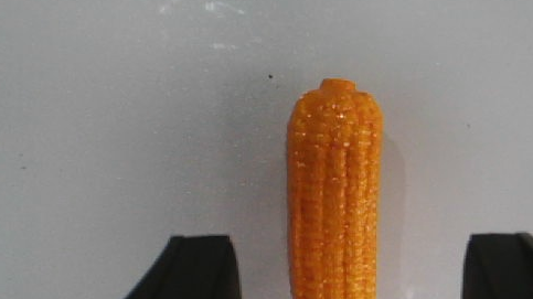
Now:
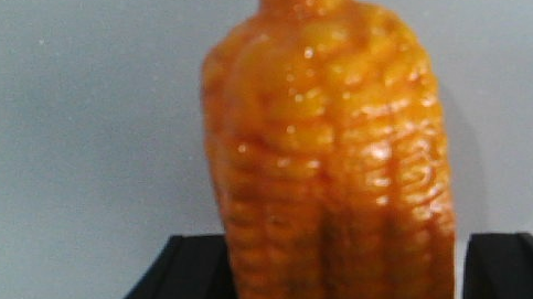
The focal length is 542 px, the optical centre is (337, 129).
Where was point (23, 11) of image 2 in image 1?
[212, 110]
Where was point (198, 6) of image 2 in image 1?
[289, 106]
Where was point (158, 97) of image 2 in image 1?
[268, 146]
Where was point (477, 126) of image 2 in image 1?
[413, 155]
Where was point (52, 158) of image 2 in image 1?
[215, 177]
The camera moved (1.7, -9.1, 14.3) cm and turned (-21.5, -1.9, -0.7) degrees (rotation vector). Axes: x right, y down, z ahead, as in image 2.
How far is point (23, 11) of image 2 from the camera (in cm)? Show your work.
In image 1: (212, 110)
Lens distortion: small
Corrected for the turn = (212, 110) rotated by (21.5, 1.9, 0.7) degrees = (222, -107)
Disparity in x = 222 - 23 = 199 px
Pixels from centre = 222 - 337 = -115 px
Depth = (focal length × move right - pixels from centre × move ahead) / disparity = (542 × 1.7 - (-115) × 14.3) / 199 = (921.4 - (-1644.5)) / 199 = 2565.9 / 199 = 12.9 cm
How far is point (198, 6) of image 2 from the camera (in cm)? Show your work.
In image 1: (289, 106)
Lens distortion: small
Corrected for the turn = (289, 106) rotated by (21.5, 1.9, 0.7) degrees = (305, -112)
Disparity in y = -112 - 6 = -118 px
Pixels from centre = -112 - 129 = -241 px
Depth = (focal length × move down - pixels from centre × move ahead) / disparity = (542 × (-9.1) - (-241) × 14.3) / (-118) = (-4932.2 - (-3446.3)) / (-118) = -1485.9 / (-118) = 12.6 cm
